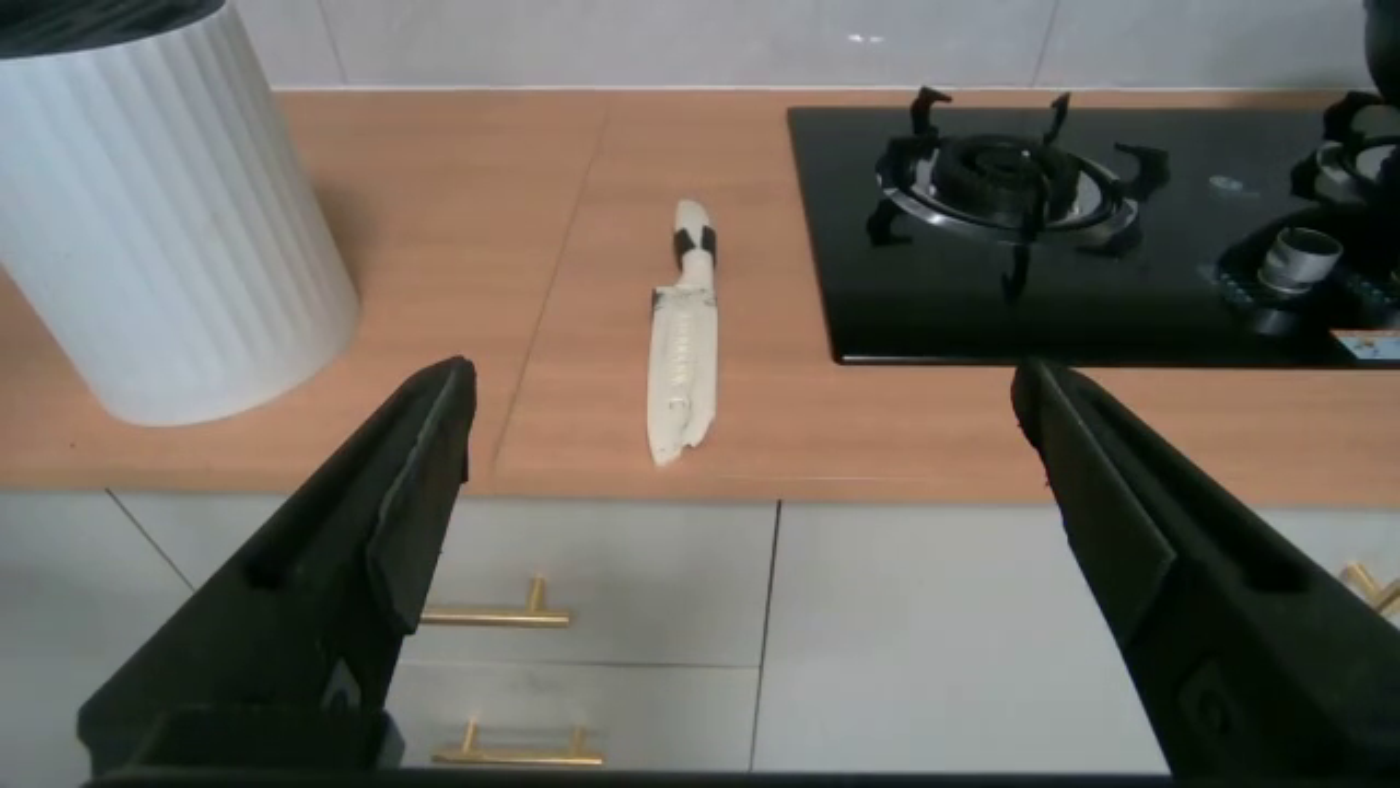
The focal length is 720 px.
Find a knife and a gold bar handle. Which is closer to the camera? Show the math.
Knife: pixel (683, 375), depth: about 43.6 cm
Gold bar handle: pixel (532, 616), depth: about 48.3 cm
Comparison: 43.6 < 48.3
Closer: knife
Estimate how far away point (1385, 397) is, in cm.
45.0
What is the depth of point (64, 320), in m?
0.364
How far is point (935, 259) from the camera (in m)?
0.554
